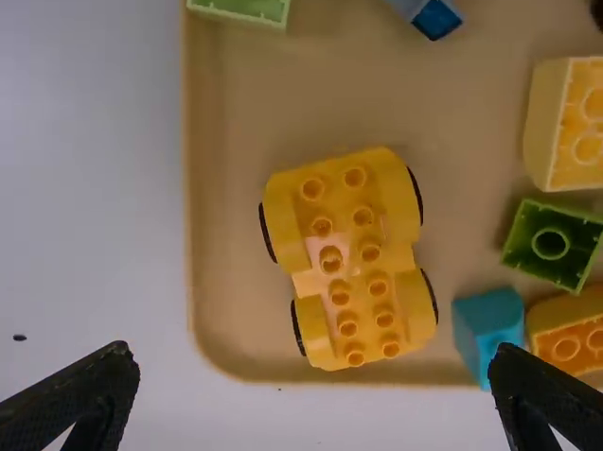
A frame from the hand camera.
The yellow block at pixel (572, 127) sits 14cm from the camera.
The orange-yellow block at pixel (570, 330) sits 17cm from the camera.
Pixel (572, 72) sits 13cm from the camera.
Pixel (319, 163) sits 15cm from the camera.
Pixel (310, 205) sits 15cm from the camera.
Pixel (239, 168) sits 16cm from the camera.
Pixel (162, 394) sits 20cm from the camera.
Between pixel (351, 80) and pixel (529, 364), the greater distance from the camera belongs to pixel (351, 80).
